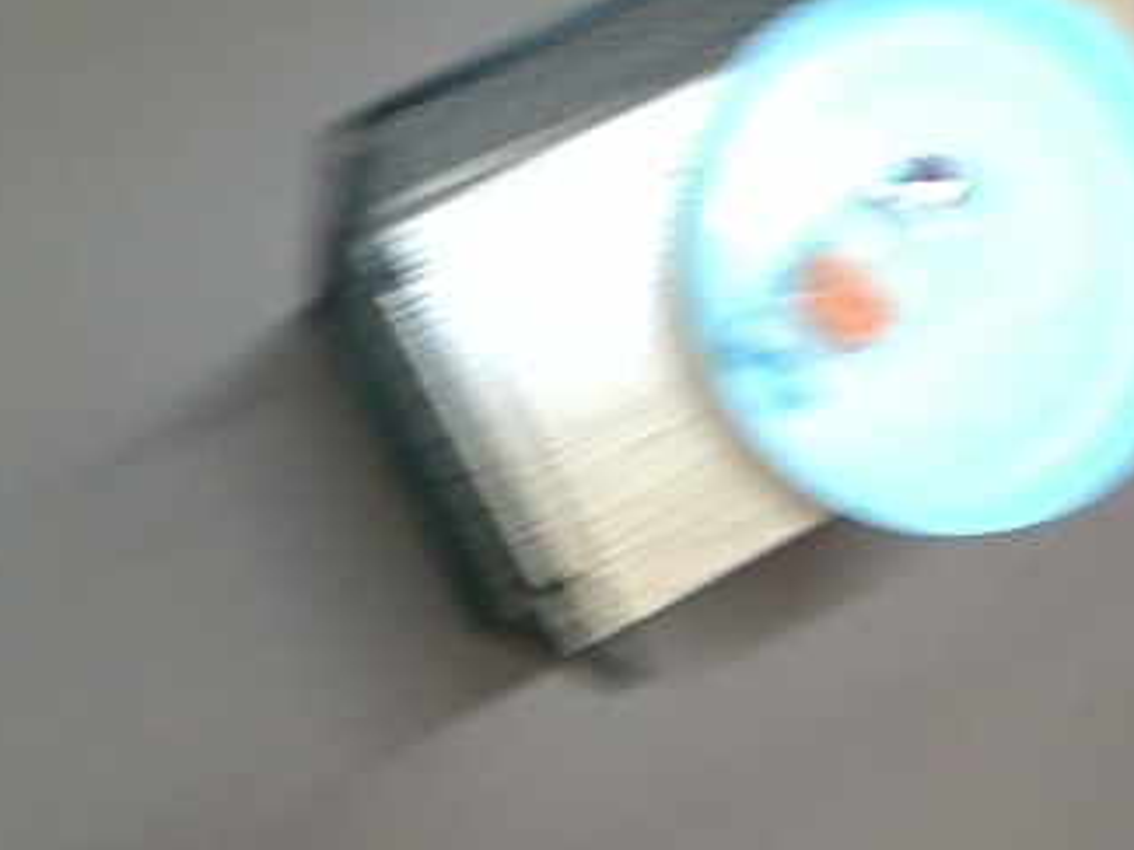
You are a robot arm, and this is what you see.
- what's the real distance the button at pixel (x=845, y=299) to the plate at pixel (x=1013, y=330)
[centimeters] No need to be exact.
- 6cm
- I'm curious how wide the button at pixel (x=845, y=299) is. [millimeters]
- 34mm
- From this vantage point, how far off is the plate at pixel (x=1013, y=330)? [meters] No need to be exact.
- 0.45m
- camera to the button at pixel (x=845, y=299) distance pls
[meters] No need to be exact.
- 0.43m
